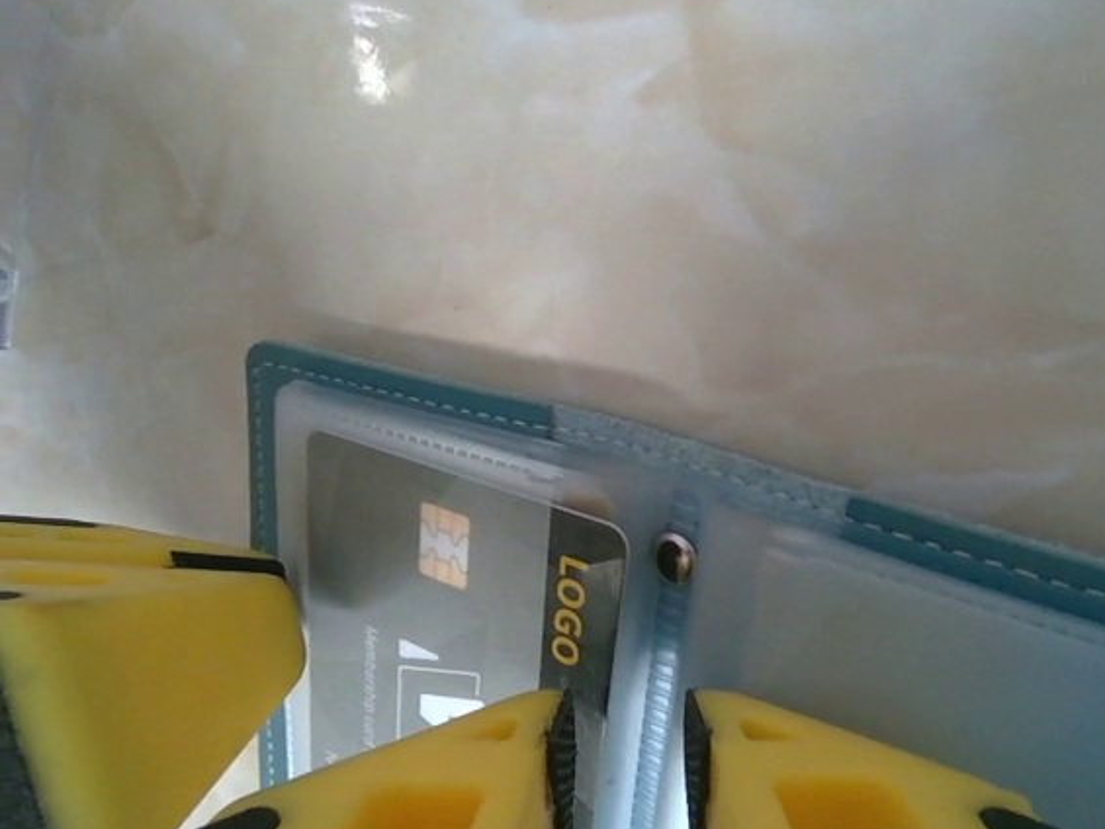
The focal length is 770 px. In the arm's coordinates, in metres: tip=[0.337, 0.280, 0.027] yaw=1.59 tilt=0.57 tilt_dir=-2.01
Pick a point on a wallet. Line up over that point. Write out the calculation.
Wallet: pixel (1076, 681)
Spot straight below the gripper: (645, 713)
Error right in the image ≈ 0.045 m
Error up in the image ≈ 0.015 m
Image right, in the arm's axes = (cos(yaw), sin(yaw)) = (cos(1.59), sin(1.59)) = (-0.019, 1.000)
Image up, in the arm's axes = (-sin(yaw), cos(yaw)) = (-1.000, -0.019)
Move = error right × image right + error up × image up = 0.045 × (-0.019, 1.000) + 0.015 × (-1.000, -0.019) = (-0.016, 0.045) m
New position = tip + move = (0.337, 0.280) + (-0.016, 0.045) = (0.321, 0.325) m
Length of the move = √((-0.016)² + 0.045²) = 0.048 m
Lined up before the move (within 0.02 m)? 0.048 ≥ 0.02, so no
